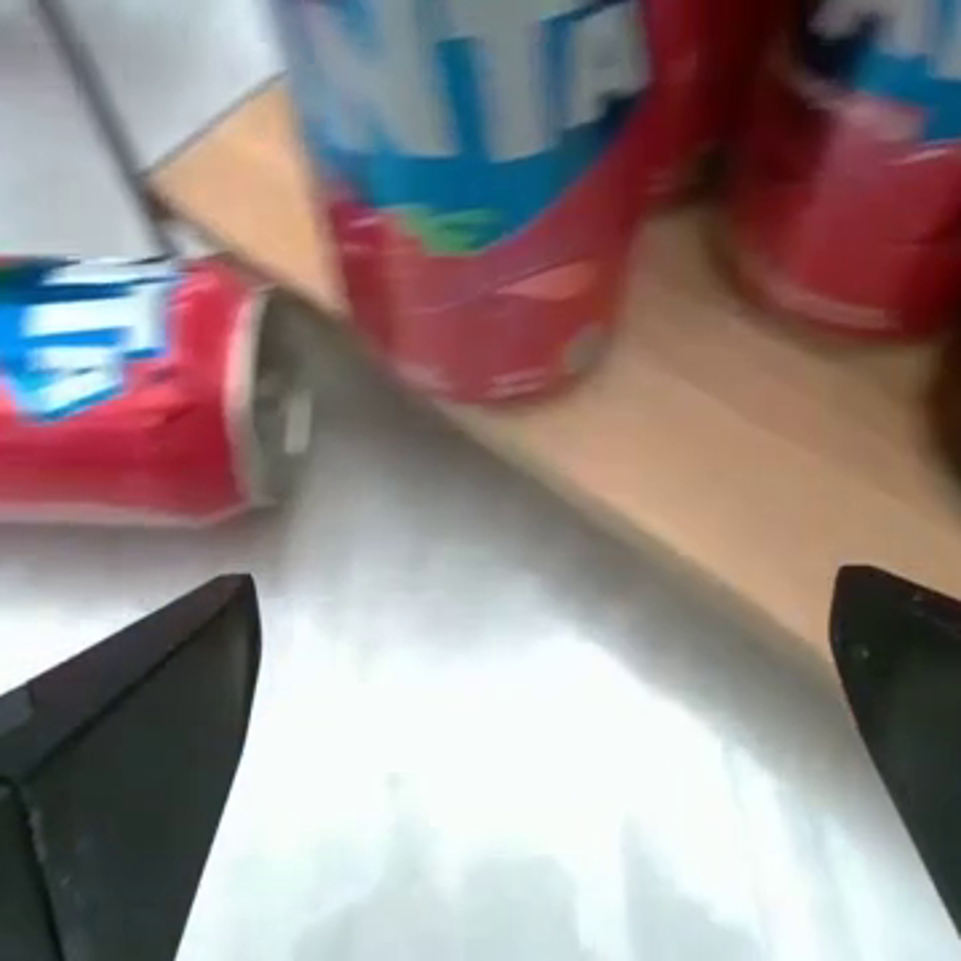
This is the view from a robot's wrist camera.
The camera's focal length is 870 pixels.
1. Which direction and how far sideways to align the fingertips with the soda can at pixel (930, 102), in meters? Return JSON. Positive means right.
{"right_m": 0.067}
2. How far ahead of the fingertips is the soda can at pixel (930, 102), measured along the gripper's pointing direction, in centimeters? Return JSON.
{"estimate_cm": 5.8}
